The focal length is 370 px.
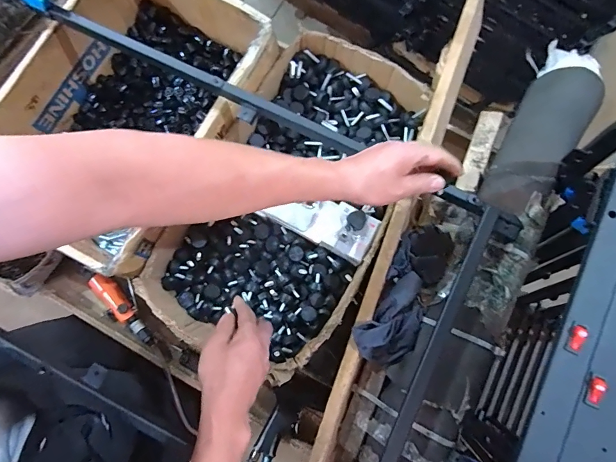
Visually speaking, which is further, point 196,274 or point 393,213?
point 196,274

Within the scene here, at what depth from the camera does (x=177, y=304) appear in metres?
0.671

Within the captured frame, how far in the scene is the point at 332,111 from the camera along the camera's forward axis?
2.482 feet

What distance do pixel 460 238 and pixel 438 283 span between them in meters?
0.078

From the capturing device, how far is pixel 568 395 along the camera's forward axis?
1.131 feet

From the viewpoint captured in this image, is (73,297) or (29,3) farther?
(73,297)

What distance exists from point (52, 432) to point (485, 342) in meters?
0.549

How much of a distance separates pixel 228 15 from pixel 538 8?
863 millimetres

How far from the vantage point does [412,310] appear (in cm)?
55.5

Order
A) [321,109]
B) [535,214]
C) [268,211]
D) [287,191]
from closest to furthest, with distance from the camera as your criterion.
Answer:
[287,191] → [535,214] → [268,211] → [321,109]

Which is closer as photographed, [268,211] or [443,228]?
[443,228]

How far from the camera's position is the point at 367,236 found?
646mm

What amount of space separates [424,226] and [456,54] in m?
0.307

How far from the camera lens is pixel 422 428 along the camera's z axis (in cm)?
52.1

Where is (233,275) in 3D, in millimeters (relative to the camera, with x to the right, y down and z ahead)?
(-141, 84, 701)

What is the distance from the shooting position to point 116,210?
331 mm

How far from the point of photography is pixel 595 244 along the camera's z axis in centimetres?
37.7

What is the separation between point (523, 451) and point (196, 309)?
528 millimetres

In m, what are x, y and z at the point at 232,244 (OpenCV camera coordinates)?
(-0.146, 0.025, 0.716)

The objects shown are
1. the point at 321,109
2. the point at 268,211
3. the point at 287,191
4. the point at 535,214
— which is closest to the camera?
the point at 287,191

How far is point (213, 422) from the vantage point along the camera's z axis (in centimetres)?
41.3

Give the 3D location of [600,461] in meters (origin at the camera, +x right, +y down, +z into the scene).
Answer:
(0.261, 0.205, 0.330)

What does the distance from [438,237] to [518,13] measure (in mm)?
857
